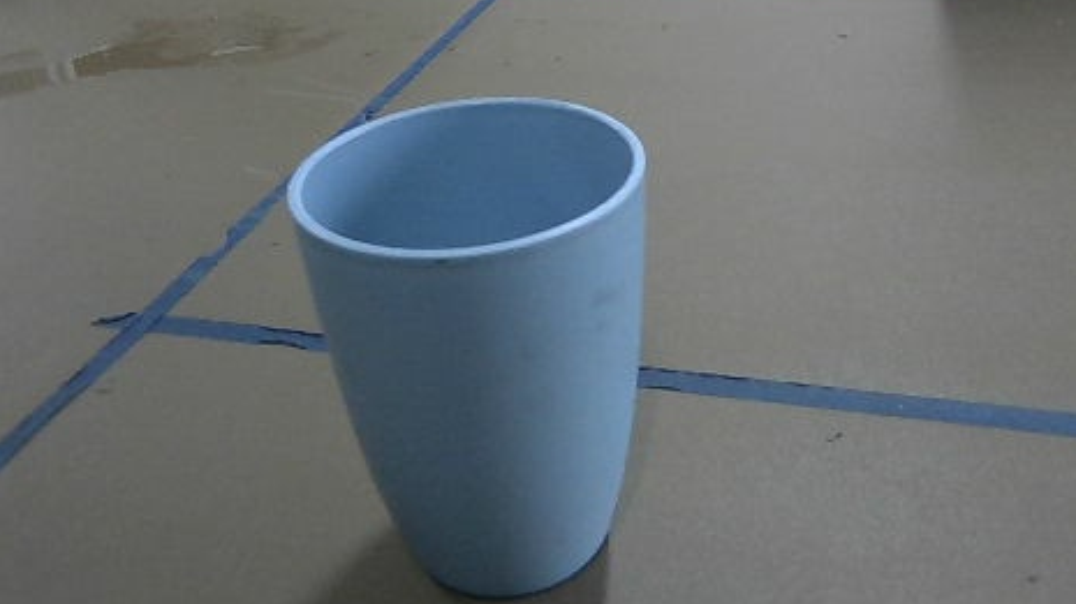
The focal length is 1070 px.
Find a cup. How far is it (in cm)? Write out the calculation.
Location: (473, 190)
Endpoints: (466, 100), (466, 593)
Apparent size = 593 - 100 = 493 px
True size ≈ 12.1 cm
Distance = focal length * true size / apparent size = 1070 * 12.1 / 493 = 26.3 cm
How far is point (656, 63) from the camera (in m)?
0.57
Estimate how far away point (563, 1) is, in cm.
67.6
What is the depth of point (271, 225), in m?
0.44
